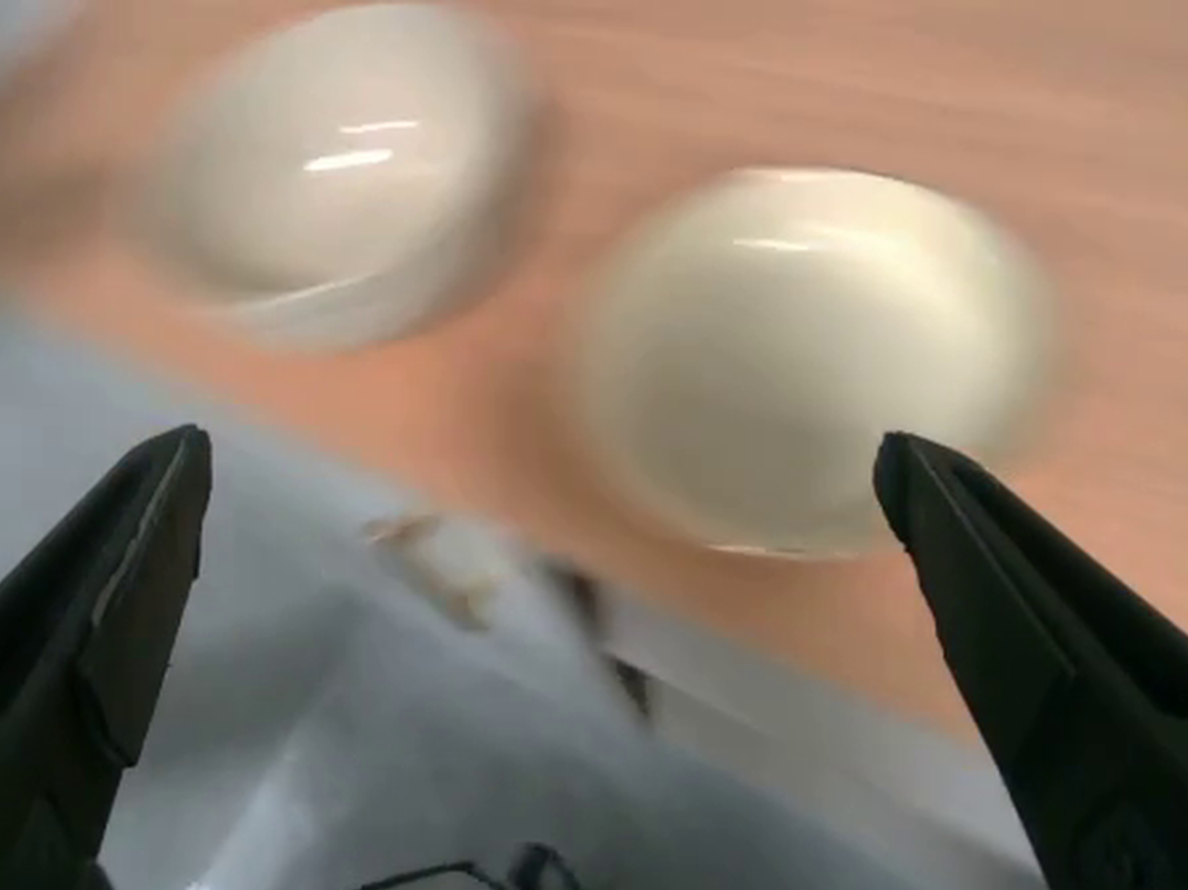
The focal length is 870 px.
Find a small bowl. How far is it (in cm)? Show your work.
Position in the image: (817, 314)
Edges: (572, 363), (1051, 363)
Size in the image = 1051 − 572 = 479 px
Physical size ≈ 15.4 cm
Distance = focal length × physical size / size in the image = 870 × 15.4 / 479 = 28.0 cm
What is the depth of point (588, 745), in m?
0.985
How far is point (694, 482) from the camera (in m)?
0.283
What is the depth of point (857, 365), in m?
0.286
